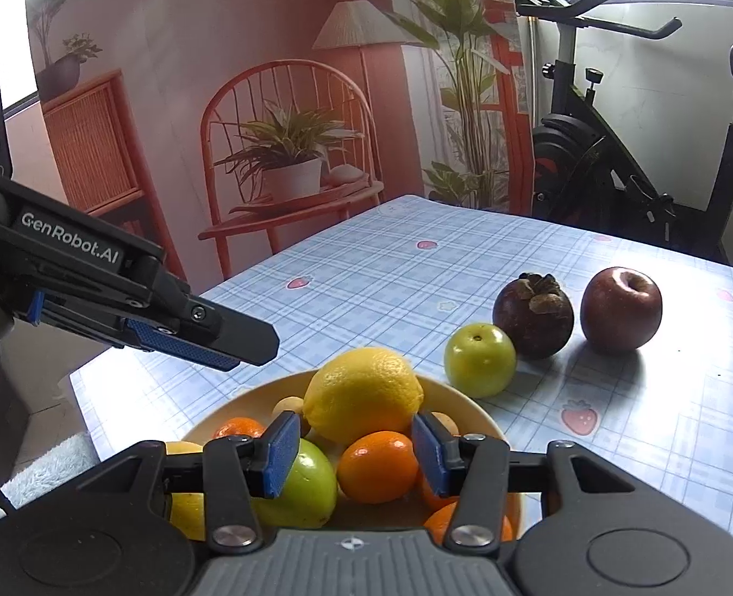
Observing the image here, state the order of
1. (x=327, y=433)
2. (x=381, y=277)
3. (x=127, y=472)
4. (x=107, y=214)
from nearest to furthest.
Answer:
(x=127, y=472) → (x=327, y=433) → (x=381, y=277) → (x=107, y=214)

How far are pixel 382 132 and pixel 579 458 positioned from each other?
0.969 metres

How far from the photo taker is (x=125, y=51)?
0.636 m

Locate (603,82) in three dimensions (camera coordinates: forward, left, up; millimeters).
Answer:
(1086, -822, 752)

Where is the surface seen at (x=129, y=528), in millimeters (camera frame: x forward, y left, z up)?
(50, 39, -37)

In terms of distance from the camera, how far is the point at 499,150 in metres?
1.065

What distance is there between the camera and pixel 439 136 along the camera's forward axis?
99.5cm

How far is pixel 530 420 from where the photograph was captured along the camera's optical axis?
0.226m

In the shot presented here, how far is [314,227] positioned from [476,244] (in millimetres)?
577

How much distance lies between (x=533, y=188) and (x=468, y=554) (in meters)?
1.278

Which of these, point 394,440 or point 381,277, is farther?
point 381,277

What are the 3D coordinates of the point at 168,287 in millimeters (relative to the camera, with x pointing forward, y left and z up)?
(123, 65, 4)

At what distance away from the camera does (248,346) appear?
0.155 metres

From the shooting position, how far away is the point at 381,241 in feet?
1.692

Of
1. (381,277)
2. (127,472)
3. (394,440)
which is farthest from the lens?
(381,277)

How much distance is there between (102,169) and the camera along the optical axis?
0.719m

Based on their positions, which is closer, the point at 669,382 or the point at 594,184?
the point at 669,382

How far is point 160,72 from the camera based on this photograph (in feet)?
2.262

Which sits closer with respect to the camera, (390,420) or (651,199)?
(390,420)

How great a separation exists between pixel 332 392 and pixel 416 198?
1.766ft

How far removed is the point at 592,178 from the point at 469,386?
1.063 m

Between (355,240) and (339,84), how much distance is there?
528 millimetres

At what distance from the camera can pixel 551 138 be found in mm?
1094
